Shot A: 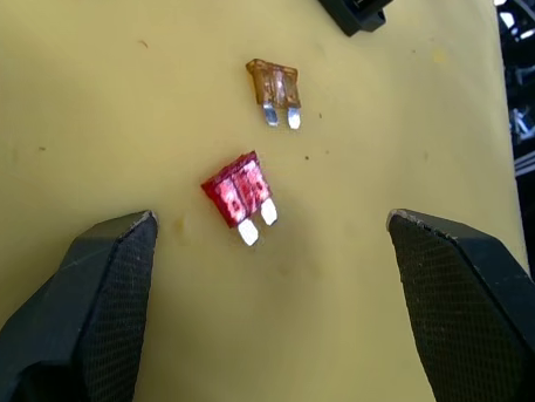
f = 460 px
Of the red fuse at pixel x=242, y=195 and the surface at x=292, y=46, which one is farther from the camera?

The more distant is the surface at x=292, y=46.

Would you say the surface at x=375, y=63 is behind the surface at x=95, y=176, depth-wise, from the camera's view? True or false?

true

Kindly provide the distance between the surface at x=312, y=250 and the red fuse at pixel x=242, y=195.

My estimate is 1 inch.

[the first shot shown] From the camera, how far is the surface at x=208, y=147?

Estimated at 4 inches.

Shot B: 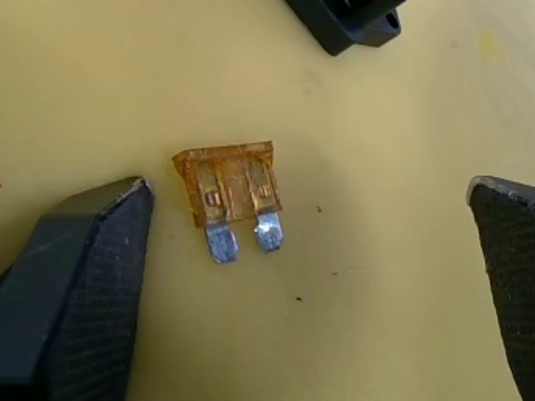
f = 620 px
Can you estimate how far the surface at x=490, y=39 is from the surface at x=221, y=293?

Roughly 7 inches.

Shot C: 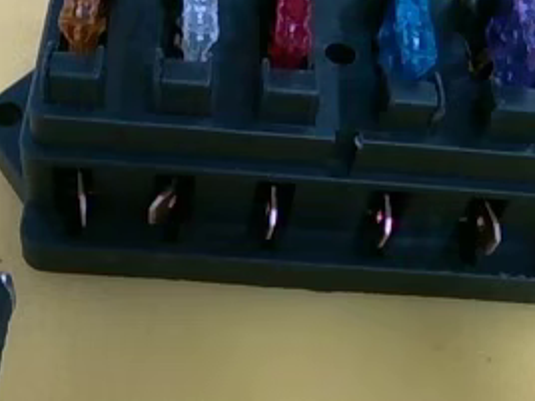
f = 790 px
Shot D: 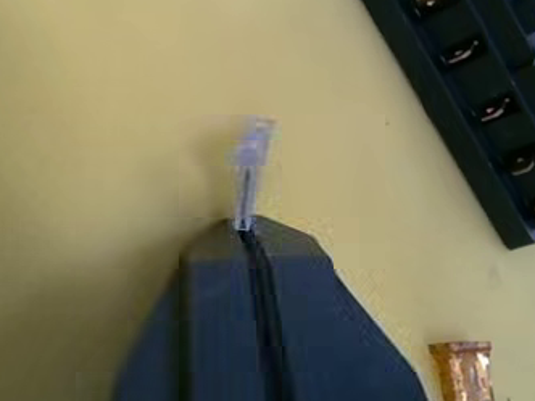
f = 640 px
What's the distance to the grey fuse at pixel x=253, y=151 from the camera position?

Looks like 4 inches.

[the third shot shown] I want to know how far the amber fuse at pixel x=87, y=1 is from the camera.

It's roughly 5 inches from the lens.

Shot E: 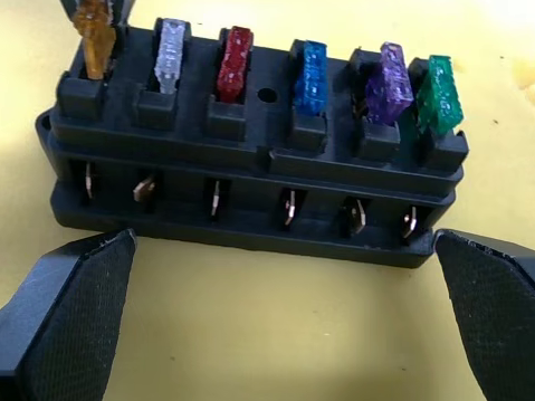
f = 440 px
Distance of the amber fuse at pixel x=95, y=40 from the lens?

About 3 inches.

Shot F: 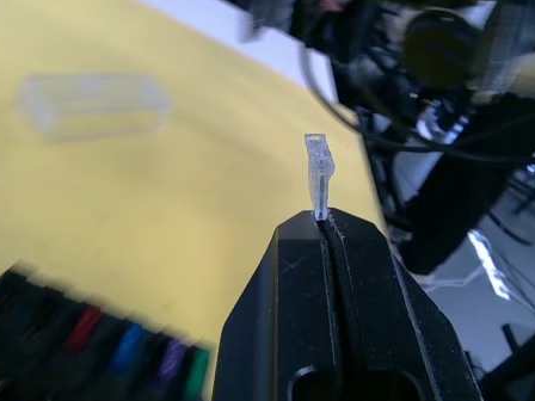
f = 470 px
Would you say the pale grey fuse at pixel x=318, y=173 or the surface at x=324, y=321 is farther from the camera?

The pale grey fuse at pixel x=318, y=173 is the more distant one.

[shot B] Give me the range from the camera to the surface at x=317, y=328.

Close to 4 inches.

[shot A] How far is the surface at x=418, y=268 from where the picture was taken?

It's about 3 inches away.

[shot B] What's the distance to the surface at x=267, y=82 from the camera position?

It's roughly 5 inches from the lens.

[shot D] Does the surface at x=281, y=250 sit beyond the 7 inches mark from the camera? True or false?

false

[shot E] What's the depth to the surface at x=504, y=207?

It's about 5 inches away.

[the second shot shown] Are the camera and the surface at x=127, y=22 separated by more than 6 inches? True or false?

false

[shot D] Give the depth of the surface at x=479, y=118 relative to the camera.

Estimated at 8 inches.

